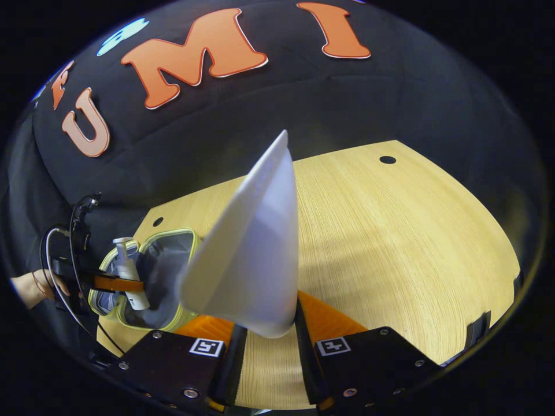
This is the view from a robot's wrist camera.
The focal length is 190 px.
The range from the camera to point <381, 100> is 44 cm.
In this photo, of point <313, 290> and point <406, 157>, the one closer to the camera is point <313, 290>.
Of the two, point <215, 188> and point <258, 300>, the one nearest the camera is point <258, 300>.
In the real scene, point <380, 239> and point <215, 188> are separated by 57 cm, point to point.
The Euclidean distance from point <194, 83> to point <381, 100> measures 57 cm.
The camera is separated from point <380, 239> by 33 cm.
